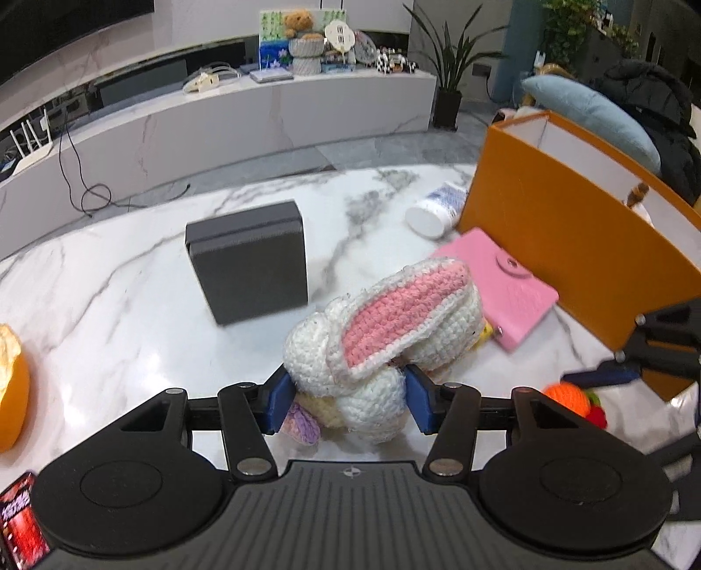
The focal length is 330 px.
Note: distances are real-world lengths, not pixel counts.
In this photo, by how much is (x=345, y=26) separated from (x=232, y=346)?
4.868 ft

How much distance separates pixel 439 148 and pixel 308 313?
1378 mm

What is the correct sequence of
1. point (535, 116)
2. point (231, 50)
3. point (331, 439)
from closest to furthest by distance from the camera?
point (331, 439)
point (535, 116)
point (231, 50)

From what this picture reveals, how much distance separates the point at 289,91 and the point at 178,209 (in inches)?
39.11

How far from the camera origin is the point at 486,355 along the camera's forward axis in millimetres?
220

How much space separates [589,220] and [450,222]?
12.9cm

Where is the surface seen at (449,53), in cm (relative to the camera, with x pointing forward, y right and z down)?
(125.4, 49.2, -118.3)

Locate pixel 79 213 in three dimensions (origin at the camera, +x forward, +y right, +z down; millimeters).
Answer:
(921, -1062, -305)

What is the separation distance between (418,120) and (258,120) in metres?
0.776

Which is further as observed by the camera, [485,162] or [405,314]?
[485,162]

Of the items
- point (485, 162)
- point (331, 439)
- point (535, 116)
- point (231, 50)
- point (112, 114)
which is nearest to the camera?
point (331, 439)

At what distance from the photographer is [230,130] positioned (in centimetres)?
105.7

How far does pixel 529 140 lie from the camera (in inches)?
12.61

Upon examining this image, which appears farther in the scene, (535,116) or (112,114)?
(112,114)

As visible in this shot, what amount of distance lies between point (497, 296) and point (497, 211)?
80mm

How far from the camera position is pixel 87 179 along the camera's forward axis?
0.861 metres

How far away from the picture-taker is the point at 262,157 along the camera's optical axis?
3.941 feet

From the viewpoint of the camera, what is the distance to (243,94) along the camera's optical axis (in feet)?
3.211

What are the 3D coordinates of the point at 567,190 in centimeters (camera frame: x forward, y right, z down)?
(19.9, 16.3, -7.7)

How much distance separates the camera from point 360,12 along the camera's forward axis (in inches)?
42.76

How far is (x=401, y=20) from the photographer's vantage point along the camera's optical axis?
3.889 ft

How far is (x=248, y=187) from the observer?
0.344 metres

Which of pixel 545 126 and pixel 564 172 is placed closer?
pixel 564 172
